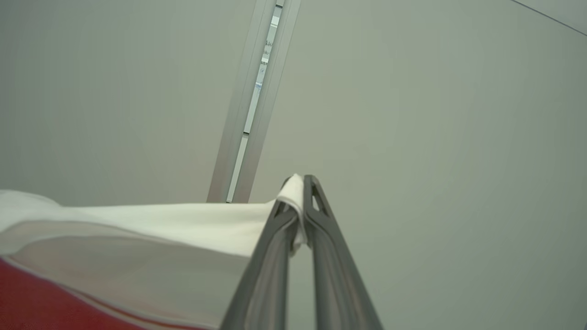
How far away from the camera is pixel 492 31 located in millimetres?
475

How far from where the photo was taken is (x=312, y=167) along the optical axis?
0.482 meters

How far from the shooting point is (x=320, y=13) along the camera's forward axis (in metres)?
0.460

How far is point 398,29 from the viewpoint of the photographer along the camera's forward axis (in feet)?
1.541

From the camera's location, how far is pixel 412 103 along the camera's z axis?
1.584 feet

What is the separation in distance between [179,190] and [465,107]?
652 millimetres

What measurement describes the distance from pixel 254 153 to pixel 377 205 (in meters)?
0.290

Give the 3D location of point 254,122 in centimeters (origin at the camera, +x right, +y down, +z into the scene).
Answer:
(-8.0, -8.8, 47.5)

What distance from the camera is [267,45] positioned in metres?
0.461

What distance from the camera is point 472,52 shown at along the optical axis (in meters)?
0.478

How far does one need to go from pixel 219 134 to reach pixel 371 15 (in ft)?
1.338

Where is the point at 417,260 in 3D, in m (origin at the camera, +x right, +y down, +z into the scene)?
(0.285, 0.220, 0.508)

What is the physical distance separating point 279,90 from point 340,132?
15.5 cm

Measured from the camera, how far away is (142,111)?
471 millimetres
